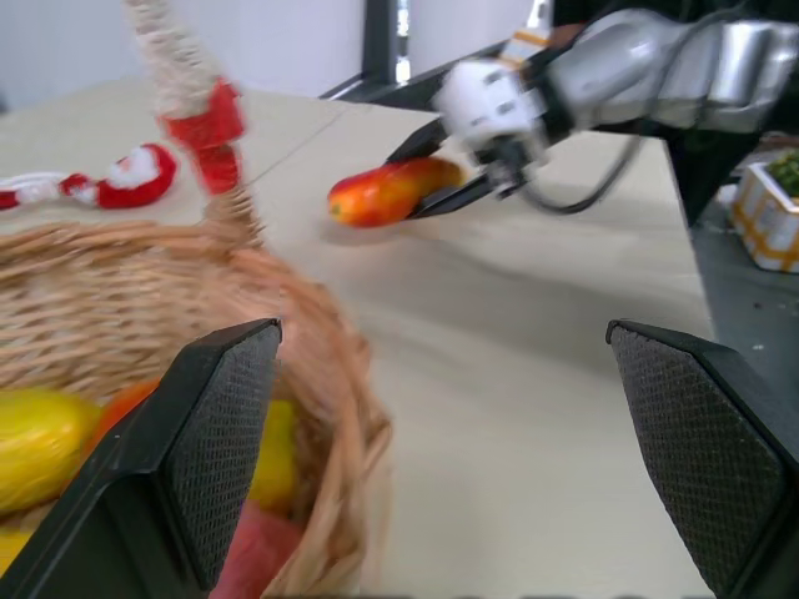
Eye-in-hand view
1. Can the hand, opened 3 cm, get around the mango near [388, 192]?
No.
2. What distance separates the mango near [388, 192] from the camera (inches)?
Roughly 13.9 in.
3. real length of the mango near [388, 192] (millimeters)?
Roughly 108 mm.
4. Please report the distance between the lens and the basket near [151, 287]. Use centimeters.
Roughly 21.1 cm.
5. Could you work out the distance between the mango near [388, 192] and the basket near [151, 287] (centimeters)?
Roughly 18.8 cm.
